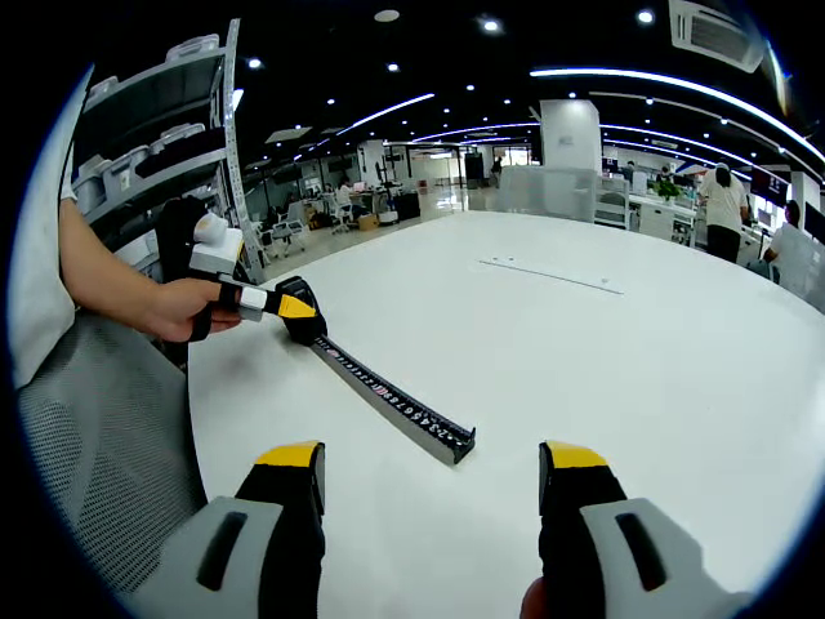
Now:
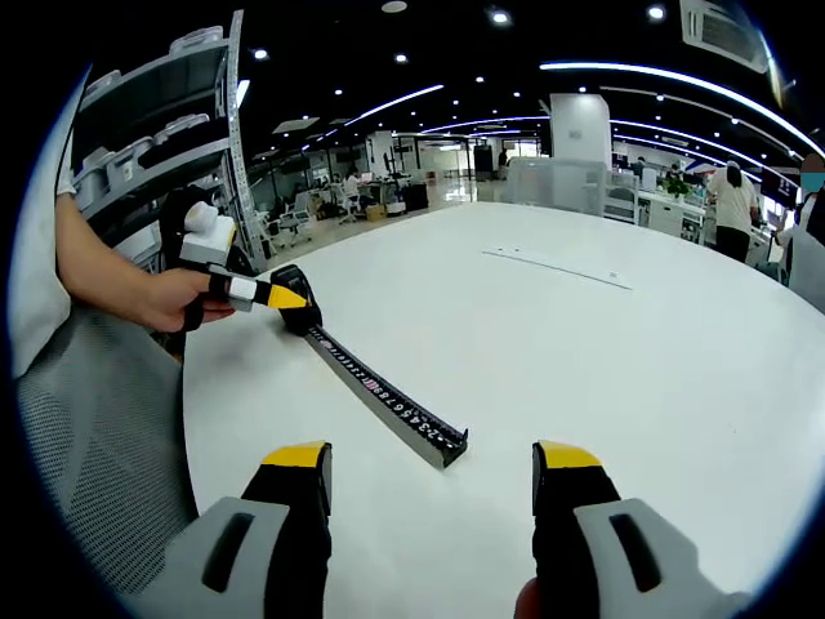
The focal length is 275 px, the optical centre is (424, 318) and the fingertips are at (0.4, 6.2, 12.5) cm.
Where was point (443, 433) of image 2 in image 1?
[452, 432]
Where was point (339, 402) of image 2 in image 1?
[348, 409]
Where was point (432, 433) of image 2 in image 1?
[442, 433]
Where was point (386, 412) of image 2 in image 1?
[396, 415]
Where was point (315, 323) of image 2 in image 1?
[320, 332]
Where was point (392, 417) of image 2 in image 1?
[402, 420]
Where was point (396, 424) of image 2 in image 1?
[406, 427]
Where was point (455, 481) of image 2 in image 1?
[464, 478]
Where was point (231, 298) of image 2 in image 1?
[241, 307]
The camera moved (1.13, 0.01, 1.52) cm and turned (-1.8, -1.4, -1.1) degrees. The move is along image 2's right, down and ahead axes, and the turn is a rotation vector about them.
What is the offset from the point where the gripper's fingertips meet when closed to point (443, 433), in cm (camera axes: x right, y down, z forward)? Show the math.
In image 1: (452, 432)
Lens distortion: too large to triangulate
Depth by eye ≈ 18.3 cm
Right of the camera ≈ 1.3 cm
Down from the camera ≈ 8.2 cm
Offset = (right, down, depth) - fingertips = (1.3, 8.2, 18.3) - (0.4, 6.2, 12.5) = (0.9, 2.0, 5.8) cm
Between the fingers? no
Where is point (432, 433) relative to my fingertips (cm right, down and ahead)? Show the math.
In image 1: (442, 433)
Lens distortion: too large to triangulate
Depth by eye ≈ 18.4 cm
Right of the camera ≈ 0.6 cm
Down from the camera ≈ 8.2 cm
Offset = (right, down, depth) - fingertips = (0.6, 8.2, 18.4) - (0.4, 6.2, 12.5) = (0.2, 2.0, 5.9) cm
Between the fingers? no
